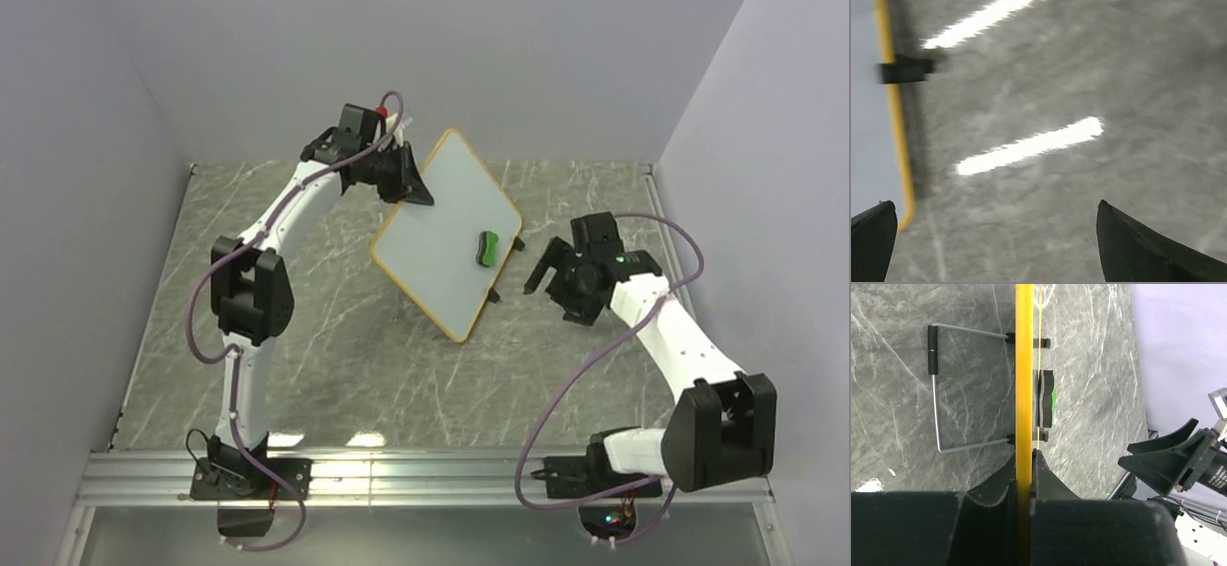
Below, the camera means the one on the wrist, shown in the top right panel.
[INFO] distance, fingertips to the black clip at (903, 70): 5.3 inches.
